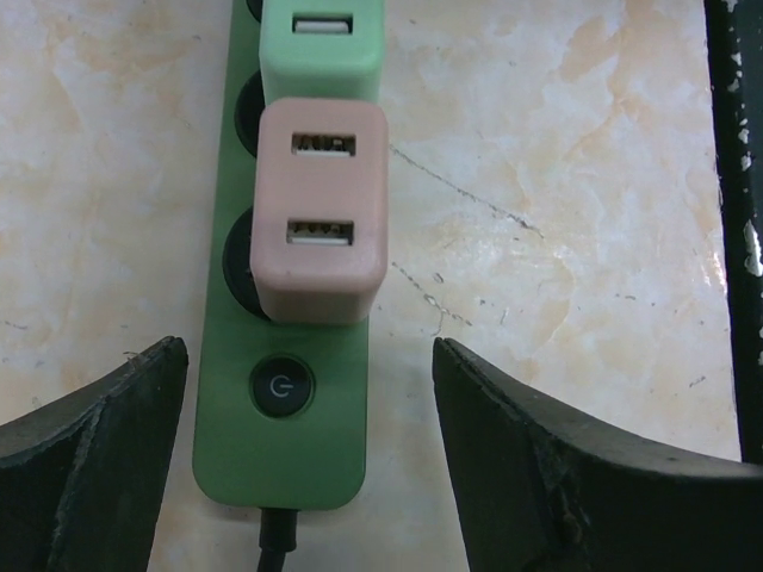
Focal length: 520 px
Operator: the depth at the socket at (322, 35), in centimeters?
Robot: 10.4 centimeters
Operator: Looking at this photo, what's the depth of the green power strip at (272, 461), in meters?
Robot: 0.132 meters
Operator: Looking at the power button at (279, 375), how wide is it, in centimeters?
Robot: 1.6 centimeters
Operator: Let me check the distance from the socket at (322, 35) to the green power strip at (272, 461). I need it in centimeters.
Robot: 10.0 centimeters
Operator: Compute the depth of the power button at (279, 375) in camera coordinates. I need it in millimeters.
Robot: 135 millimeters
